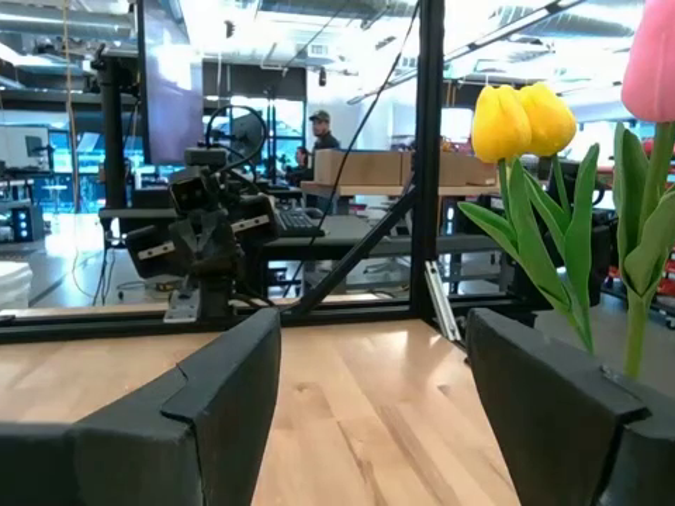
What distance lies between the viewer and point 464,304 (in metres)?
0.880

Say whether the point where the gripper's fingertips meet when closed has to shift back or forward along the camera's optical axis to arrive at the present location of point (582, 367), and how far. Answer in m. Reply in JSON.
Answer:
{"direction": "back", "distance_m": 0.035}

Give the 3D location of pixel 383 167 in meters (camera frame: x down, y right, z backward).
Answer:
(-0.481, 0.258, -2.593)

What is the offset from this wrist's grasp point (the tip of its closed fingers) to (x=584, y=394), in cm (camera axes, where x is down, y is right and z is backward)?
(0.0, 2.6, 4.4)

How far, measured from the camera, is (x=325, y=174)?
261.1 cm

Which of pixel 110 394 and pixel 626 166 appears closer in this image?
pixel 626 166

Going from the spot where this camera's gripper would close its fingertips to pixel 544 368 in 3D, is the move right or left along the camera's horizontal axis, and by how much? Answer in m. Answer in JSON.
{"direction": "right", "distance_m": 0.024}

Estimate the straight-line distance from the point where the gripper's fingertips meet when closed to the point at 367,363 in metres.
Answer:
0.561

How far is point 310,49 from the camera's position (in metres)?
5.267

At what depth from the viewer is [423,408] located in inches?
20.96

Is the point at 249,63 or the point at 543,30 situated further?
the point at 249,63

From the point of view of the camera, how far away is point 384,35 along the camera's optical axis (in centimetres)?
518.2

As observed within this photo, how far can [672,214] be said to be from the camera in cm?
19.6

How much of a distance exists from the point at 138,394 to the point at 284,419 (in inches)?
18.37

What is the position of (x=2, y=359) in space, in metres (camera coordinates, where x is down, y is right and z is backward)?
(0.150, -0.472, -0.630)

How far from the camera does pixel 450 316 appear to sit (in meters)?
0.775

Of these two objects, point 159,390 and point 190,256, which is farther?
point 190,256

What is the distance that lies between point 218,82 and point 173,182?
5133mm

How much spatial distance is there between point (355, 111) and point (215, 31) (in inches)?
68.90

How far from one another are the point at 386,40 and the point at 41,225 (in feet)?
14.832

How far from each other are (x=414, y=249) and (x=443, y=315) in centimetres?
13.2

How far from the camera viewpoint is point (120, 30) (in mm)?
4987

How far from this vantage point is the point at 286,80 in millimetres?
5353

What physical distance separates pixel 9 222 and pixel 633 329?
6.218m

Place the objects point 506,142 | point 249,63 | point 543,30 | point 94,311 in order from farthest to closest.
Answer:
point 249,63
point 543,30
point 94,311
point 506,142

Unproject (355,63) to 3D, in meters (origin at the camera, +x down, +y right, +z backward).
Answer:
(-2.194, 0.202, -5.301)

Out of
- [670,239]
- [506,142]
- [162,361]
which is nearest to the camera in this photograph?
[670,239]
